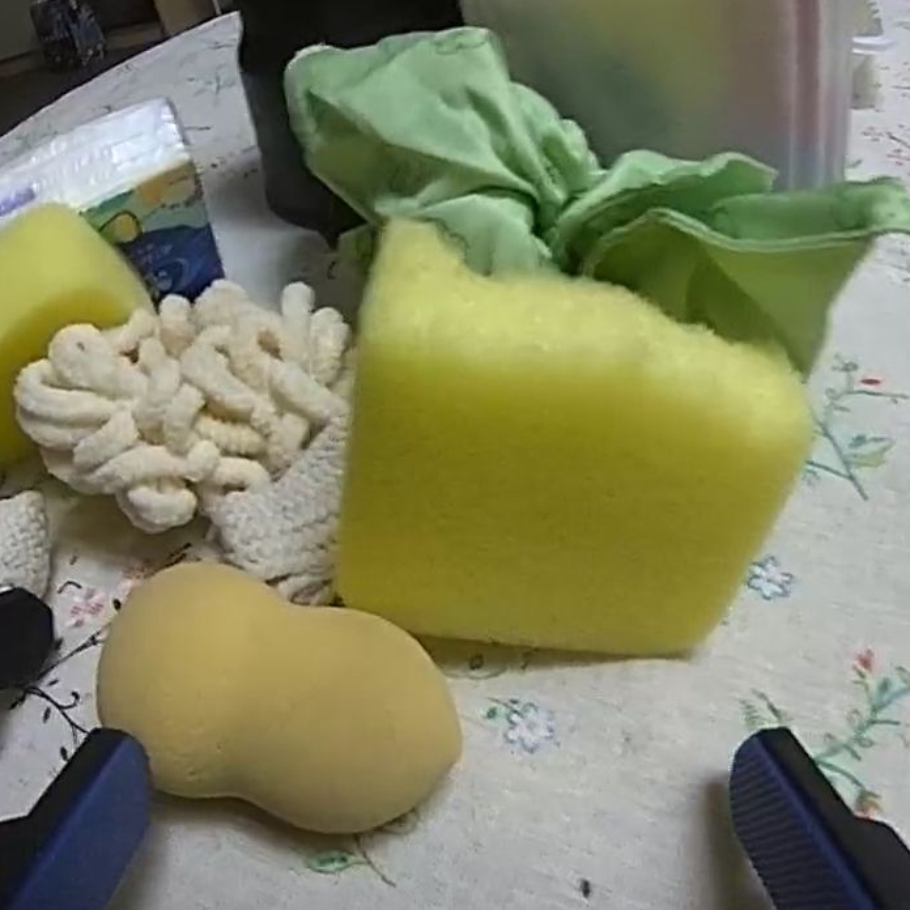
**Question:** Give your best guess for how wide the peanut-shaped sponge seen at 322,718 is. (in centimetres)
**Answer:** About 3.0 cm, judging by the image.

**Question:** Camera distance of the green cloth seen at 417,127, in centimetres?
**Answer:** Close to 14.6 cm.

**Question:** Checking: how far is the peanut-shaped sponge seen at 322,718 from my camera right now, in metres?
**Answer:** I'd estimate 0.107 m.

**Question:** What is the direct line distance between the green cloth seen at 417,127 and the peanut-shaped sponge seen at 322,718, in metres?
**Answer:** Roughly 0.113 m in a straight line.

